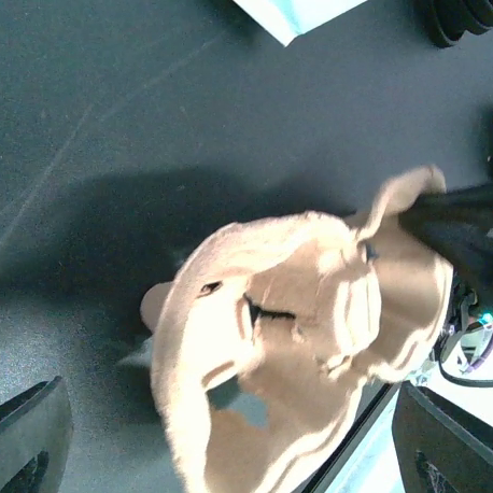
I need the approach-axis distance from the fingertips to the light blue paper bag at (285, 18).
About 125 millimetres
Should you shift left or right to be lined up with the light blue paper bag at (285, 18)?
Right
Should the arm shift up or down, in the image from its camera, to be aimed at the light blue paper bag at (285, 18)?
Up
